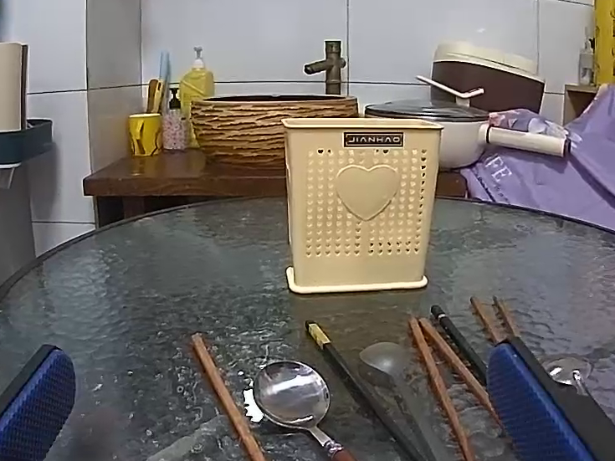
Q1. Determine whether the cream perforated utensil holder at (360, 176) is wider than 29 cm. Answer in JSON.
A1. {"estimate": false}

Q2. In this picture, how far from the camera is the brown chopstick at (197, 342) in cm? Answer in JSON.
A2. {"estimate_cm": 37.0}

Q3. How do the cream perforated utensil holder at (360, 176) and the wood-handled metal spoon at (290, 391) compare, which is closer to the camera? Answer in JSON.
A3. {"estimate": "wood-handled metal spoon"}

